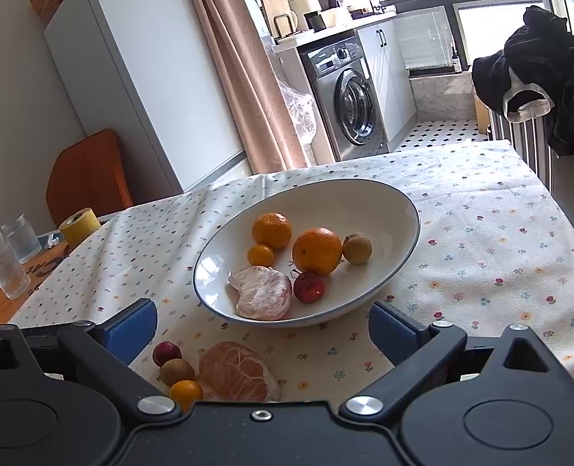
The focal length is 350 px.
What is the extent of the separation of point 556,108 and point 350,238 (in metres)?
0.96

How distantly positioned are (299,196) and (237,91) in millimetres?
1000

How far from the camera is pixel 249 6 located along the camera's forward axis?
1.16 meters

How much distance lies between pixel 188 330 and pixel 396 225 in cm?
21.1

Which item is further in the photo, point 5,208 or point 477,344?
point 5,208

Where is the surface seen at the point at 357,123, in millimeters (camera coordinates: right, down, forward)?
(403, -610, 1905)

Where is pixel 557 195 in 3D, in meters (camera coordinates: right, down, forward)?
(0.818, -0.102, 0.835)

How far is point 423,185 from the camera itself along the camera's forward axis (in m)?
0.39

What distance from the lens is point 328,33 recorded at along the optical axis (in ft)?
5.38

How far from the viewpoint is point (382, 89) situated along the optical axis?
213.4 cm

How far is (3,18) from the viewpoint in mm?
916

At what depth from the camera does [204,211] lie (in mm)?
506

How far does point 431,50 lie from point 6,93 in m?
2.78

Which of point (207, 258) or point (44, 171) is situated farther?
point (44, 171)

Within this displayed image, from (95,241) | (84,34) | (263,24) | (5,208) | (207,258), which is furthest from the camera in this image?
(263,24)

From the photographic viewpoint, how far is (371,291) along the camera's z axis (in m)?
0.23

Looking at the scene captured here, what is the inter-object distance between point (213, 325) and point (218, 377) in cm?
7.4

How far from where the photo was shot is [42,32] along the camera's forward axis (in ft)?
3.52

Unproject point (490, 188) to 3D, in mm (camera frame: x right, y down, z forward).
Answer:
(222, -46, 340)

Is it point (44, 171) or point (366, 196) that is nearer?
point (366, 196)

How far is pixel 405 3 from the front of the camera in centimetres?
218.6

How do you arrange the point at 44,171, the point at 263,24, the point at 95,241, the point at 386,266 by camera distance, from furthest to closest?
the point at 263,24, the point at 44,171, the point at 95,241, the point at 386,266

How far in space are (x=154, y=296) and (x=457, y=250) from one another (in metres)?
0.31
